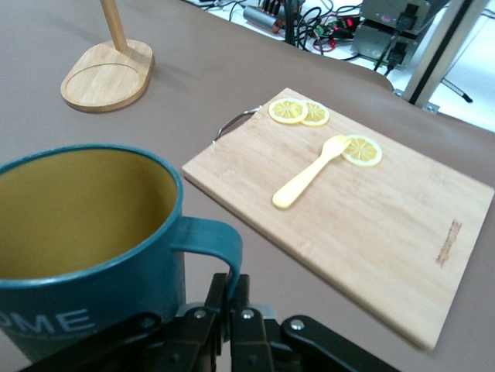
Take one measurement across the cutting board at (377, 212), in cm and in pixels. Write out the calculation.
Physical span ≈ 32.4 cm
Edges: (248, 120), (462, 273)
Span in pixels = sqrt((462 - 248)^2 + (273 - 120)^2) = 263 px
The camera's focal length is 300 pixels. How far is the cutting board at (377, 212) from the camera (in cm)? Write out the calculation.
Depth = focal length * physical span / span in pixels = 300 * 32.4 / 263 = 37.0 cm
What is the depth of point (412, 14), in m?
0.54
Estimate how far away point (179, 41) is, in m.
0.62
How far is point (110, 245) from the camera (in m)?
0.16
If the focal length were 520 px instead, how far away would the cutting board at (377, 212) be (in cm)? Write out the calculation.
Depth = focal length * physical span / span in pixels = 520 * 32.4 / 263 = 64.1 cm
